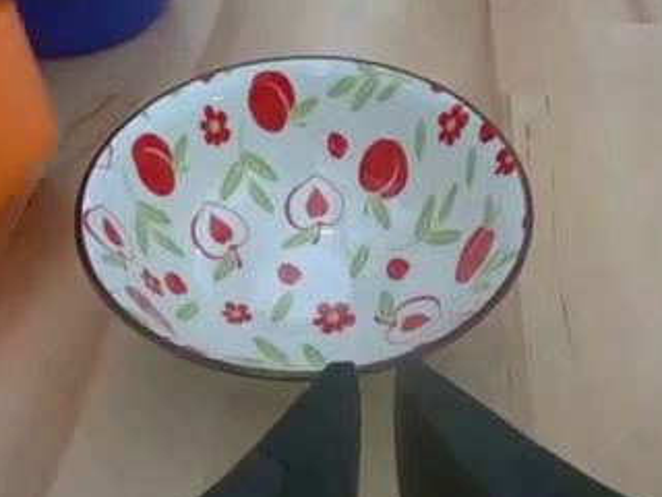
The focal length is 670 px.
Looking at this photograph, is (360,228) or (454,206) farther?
(360,228)

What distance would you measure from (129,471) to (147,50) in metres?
0.21

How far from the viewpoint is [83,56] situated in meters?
0.32

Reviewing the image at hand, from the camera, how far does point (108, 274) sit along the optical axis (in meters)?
0.17

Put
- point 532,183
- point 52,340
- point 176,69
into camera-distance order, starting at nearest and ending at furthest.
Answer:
point 52,340 < point 532,183 < point 176,69

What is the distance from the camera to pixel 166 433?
0.636 feet

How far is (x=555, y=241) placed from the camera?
0.24 m

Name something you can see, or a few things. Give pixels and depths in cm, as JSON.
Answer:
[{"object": "speckled bowl", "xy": [305, 208], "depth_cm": 23.2}]

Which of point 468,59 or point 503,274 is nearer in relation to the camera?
point 503,274

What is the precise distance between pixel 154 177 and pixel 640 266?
16.7 centimetres

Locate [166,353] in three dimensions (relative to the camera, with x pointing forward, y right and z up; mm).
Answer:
(212, -52, -33)

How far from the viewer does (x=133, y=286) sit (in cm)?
17.8

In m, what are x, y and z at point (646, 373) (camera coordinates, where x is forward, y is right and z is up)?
(0.207, 0.097, -0.039)

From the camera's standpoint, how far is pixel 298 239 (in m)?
0.23

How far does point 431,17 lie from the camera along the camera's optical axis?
13.53 inches

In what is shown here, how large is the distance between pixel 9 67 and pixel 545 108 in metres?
0.21

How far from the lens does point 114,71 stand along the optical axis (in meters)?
0.32

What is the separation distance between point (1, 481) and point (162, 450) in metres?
0.04
